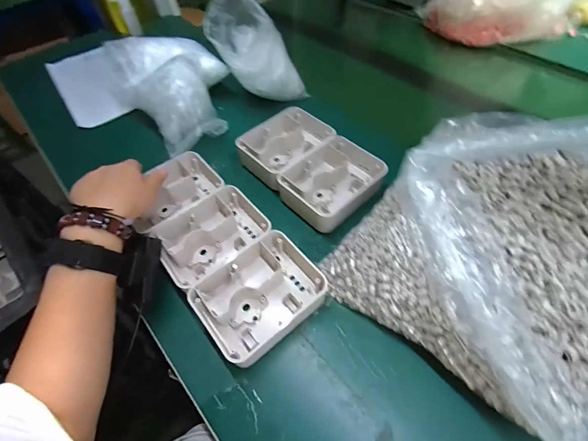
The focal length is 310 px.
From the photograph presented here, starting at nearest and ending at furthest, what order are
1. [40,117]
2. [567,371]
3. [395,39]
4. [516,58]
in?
[567,371] < [40,117] < [516,58] < [395,39]

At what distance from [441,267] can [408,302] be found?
49mm

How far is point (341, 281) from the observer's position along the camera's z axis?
13.43 inches

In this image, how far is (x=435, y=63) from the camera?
752 mm

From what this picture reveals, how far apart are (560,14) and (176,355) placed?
2.937ft

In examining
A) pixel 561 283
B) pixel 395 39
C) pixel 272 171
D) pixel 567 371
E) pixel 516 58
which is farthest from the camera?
pixel 395 39

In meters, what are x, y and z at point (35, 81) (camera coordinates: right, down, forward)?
(-0.532, -0.285, 0.630)

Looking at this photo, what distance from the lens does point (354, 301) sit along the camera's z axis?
33.4 cm

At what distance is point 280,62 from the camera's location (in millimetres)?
496

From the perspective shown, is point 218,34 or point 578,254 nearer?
point 578,254

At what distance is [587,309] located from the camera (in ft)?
0.861

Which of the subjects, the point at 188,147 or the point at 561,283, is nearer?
the point at 561,283

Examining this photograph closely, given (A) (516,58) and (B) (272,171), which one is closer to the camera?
(B) (272,171)

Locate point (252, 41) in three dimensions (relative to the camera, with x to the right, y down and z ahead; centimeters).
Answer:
(-6.1, -26.2, 45.4)

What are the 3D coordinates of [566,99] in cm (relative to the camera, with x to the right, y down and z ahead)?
(56.8, -25.2, 64.5)

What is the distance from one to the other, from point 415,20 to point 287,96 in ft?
1.492

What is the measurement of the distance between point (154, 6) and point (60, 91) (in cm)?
33.4

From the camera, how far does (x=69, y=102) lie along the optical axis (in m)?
0.609

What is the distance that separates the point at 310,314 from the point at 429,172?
199 mm

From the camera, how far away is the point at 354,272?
12.90 inches

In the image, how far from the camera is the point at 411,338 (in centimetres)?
30.8

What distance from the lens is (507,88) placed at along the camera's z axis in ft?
2.282

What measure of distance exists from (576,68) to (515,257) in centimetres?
58.3
